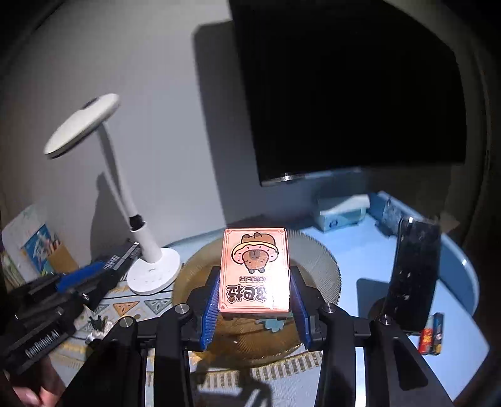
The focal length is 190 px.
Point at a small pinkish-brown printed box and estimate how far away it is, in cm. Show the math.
Location: (254, 257)
Endpoints: (220, 272), (288, 272)
Size in pixels = 288 - 220 = 68 px
Actual size ~ 4.0 cm
Depth = focal length * actual size / size in pixels = 190 * 4.0 / 68 = 11.2 cm
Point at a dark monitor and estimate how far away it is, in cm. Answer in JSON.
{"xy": [348, 84], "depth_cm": 27.4}
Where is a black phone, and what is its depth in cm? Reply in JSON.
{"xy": [407, 303], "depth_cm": 17.8}
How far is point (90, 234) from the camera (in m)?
0.449
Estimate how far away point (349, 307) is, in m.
0.275
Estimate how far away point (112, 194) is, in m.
0.412
